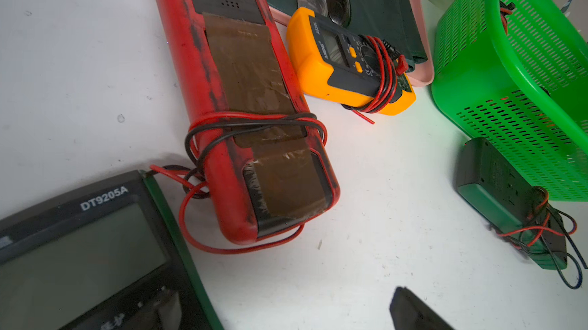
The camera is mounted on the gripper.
Q: How much approach distance remains between the fingertips and the red face-down multimeter located at (268,174)?
A: about 5.7 cm
Q: how far till the fingertips are even with the green basket located at (496,69)
A: about 19.7 cm
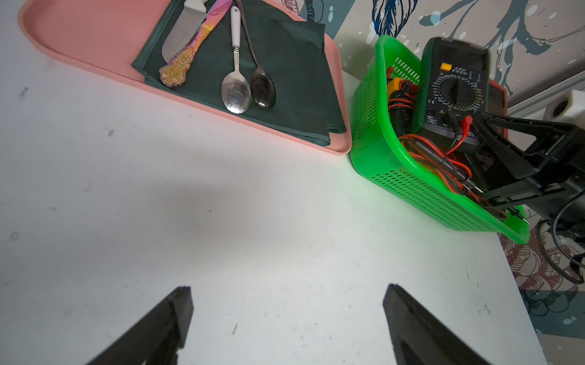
Q: How much approach distance remains between the fingertips and the green basket located at (382,162)?
A: about 20.5 cm
Q: how far till the fingertips are even with the pink tray located at (94,36)
A: about 18.2 cm
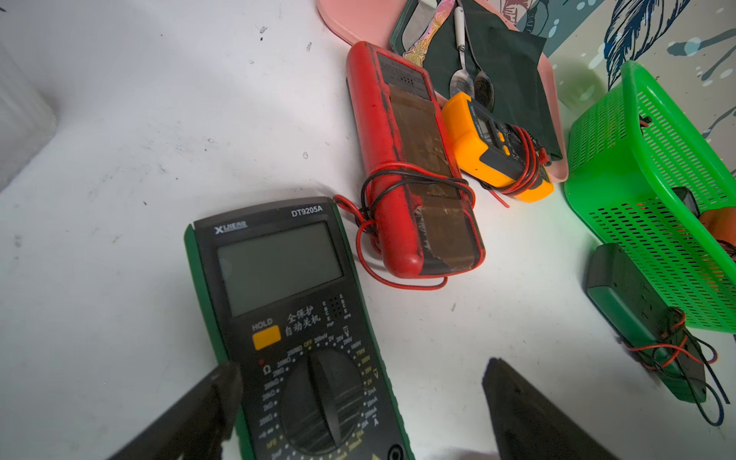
Q: How much approach distance remains between the fingertips and the dark meter located at (277,285)?
A: about 4.8 cm
Q: how far till the fingertips are even with the red face-down multimeter located at (418,197)
A: about 10.3 cm
